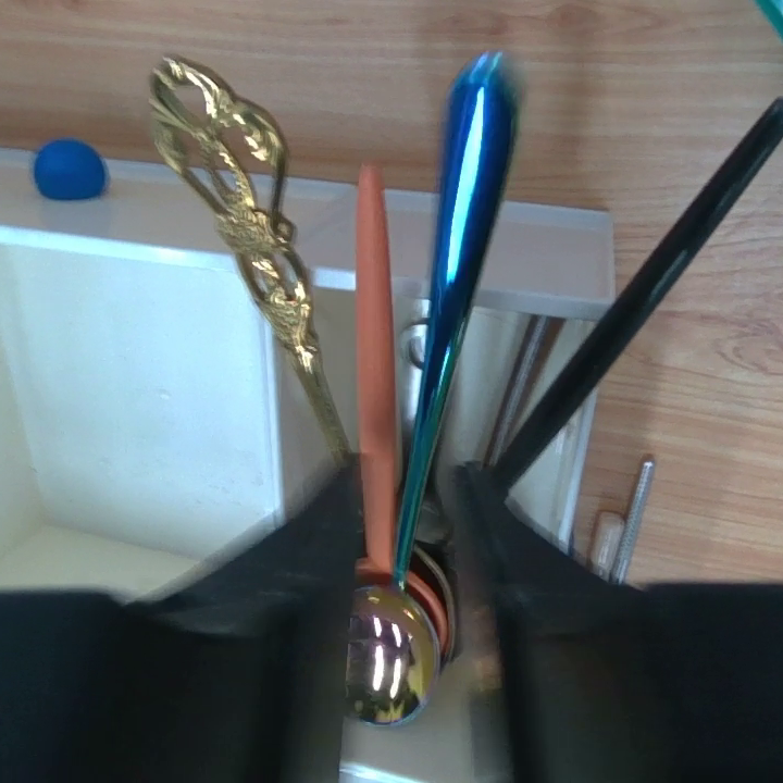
Query: How far does the gold ornate handle at <247, 227> sit from the gripper fingertips?
1) 6 cm
2) 12 cm
3) 8 cm
Result: 1) 6 cm
